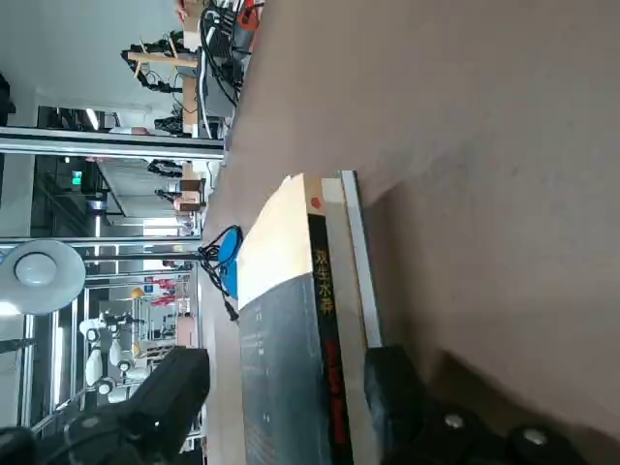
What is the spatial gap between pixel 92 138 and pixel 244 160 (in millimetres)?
372

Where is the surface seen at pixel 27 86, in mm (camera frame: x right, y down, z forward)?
(-3710, -1950, 4832)

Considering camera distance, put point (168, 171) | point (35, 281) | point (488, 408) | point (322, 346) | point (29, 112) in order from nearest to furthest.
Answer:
point (488, 408) → point (322, 346) → point (35, 281) → point (168, 171) → point (29, 112)

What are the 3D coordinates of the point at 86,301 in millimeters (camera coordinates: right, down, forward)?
(-2803, 809, 4607)

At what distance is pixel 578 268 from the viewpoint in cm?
10.4

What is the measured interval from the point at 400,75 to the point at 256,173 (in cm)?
38.1

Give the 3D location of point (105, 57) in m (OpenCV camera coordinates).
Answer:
(-2.547, -2.194, 4.549)

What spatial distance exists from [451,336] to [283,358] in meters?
0.09

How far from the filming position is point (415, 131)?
0.578 feet

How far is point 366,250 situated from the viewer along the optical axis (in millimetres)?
215

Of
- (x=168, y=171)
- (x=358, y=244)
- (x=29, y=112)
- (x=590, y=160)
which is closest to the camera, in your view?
(x=590, y=160)

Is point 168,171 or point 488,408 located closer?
point 488,408

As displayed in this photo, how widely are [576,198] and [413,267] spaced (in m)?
0.08

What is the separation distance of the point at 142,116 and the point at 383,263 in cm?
603.7

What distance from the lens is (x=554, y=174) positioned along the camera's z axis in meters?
0.11

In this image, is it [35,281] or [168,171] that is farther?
[168,171]

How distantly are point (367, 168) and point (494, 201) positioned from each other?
99 mm

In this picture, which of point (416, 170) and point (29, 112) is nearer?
point (416, 170)

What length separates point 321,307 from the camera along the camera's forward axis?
6.50 inches

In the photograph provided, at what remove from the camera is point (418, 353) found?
6.91 inches

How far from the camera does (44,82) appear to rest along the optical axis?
481.7 centimetres

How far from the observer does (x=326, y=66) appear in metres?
0.28

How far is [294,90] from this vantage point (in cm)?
36.0
